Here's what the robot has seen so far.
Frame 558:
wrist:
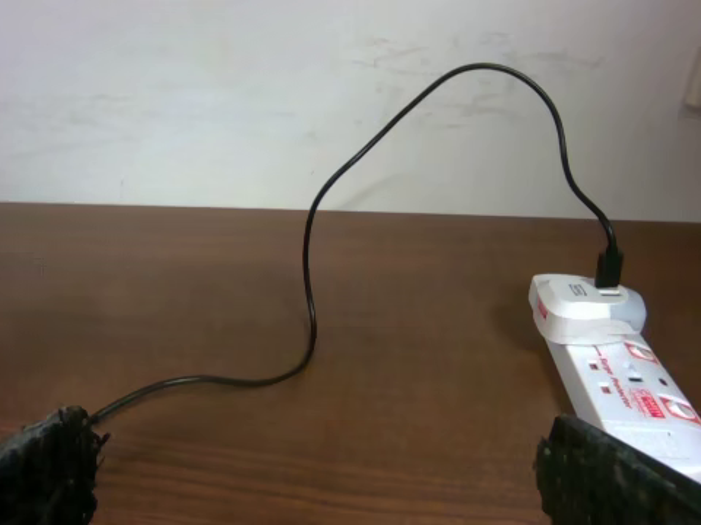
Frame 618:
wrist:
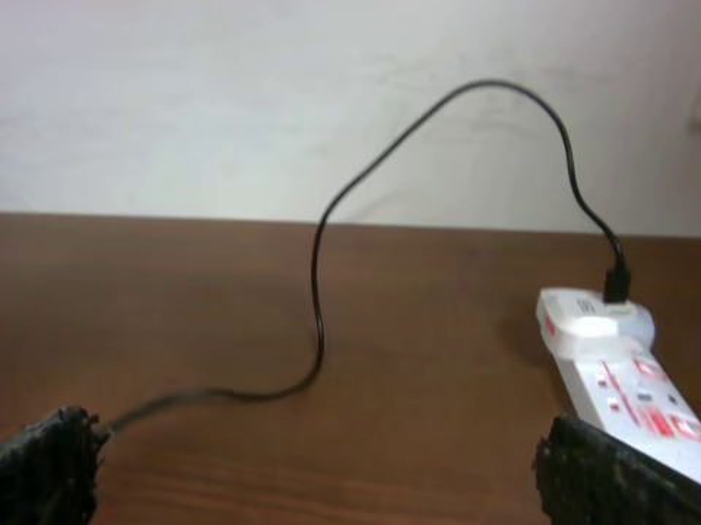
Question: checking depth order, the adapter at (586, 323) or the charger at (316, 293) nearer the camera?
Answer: The adapter

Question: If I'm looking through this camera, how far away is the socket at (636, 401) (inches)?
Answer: 12.0 inches

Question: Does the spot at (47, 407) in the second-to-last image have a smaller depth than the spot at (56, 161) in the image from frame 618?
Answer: Yes

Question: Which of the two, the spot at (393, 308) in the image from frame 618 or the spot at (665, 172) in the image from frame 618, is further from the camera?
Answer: The spot at (665, 172) in the image from frame 618

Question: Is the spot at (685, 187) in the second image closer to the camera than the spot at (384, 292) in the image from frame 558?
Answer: No

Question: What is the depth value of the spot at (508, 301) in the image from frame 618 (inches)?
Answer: 18.6 inches

